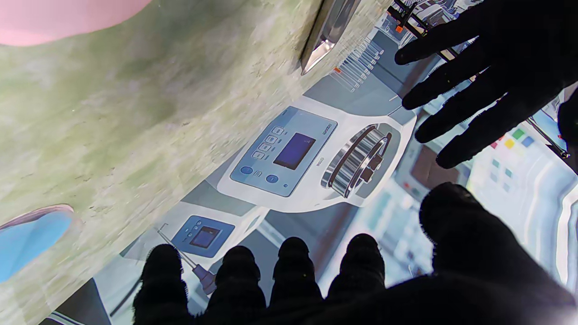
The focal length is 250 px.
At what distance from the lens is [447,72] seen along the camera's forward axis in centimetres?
21.5

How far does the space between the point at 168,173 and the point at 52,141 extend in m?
0.198

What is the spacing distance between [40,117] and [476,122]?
11.28 inches

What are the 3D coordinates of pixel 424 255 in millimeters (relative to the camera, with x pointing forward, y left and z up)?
(685, -383, -257)

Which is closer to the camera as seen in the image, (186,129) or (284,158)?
(186,129)

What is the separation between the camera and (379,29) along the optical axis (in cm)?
108.9

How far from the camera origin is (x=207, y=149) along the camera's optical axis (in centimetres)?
41.1

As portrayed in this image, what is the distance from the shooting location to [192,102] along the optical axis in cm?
25.7

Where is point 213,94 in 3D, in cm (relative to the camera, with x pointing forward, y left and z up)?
(28.1, 8.5, 7.8)

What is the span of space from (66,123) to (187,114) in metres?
0.122

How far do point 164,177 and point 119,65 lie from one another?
8.80 inches

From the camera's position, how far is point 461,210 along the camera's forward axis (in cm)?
7.6

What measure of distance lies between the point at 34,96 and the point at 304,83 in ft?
1.855

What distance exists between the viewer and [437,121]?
22.1 cm

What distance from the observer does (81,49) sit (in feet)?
0.411

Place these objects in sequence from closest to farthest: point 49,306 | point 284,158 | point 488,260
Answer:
point 488,260 → point 49,306 → point 284,158

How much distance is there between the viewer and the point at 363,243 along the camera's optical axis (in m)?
0.121

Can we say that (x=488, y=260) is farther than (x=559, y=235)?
No

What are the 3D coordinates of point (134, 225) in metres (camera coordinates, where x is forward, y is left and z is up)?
(0.397, 0.248, -0.100)

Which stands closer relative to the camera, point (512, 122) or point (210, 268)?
point (512, 122)

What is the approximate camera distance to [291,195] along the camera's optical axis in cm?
65.0

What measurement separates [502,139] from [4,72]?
1.414m

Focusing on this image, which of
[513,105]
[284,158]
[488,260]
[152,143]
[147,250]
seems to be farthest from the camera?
[284,158]
